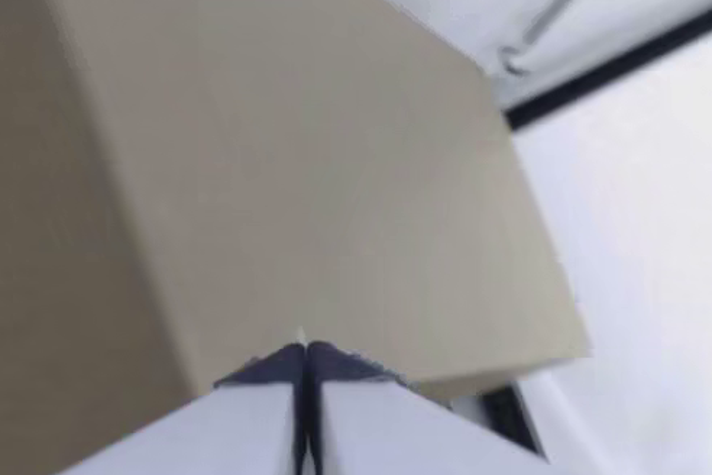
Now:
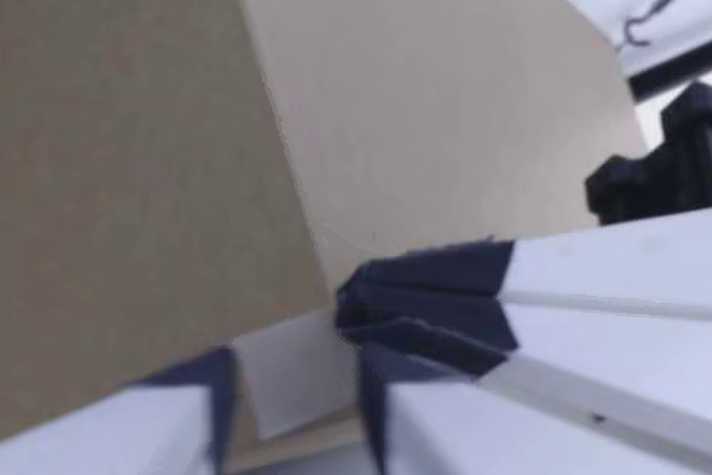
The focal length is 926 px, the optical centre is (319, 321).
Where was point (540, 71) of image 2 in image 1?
[400, 101]
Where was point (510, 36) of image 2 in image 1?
[367, 69]
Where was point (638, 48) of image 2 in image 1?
[516, 77]
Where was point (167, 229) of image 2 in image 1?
[11, 256]
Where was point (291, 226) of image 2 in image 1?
[122, 249]
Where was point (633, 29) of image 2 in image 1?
[509, 59]
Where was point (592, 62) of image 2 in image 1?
[461, 91]
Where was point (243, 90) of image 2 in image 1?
[75, 126]
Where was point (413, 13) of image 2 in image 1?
[259, 51]
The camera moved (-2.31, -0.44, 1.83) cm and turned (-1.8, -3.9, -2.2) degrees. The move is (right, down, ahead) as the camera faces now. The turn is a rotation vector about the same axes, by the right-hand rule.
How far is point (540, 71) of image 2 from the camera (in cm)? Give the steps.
Match in image 1: (400, 101)
Lens distortion: small
Without the rotation = (400, 101) rotated by (1.8, 3.9, 2.2) degrees = (474, 73)
Disparity in x = 474 - 540 = -66 px
Pixels from centre = 474 - 319 = 155 px
Depth = (focal length * move right - pixels from centre * move ahead) / disparity = (926 * (-2.31) - 155 * 1.83) / (-66) = (-2139.06 - 283.65) / (-66) = -2422.71 / (-66) = 36.7 cm
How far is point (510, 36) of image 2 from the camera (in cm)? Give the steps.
Match in image 1: (367, 69)
Lens distortion: small
Without the rotation = (367, 69) rotated by (1.8, 3.9, 2.2) degrees = (442, 39)
Disparity in x = 442 - 510 = -68 px
Pixels from centre = 442 - 319 = 123 px
Depth = (focal length * move right - pixels from centre * move ahead) / disparity = (926 * (-2.31) - 123 * 1.83) / (-68) = (-2139.06 - 225.09) / (-68) = -2364.15 / (-68) = 34.8 cm
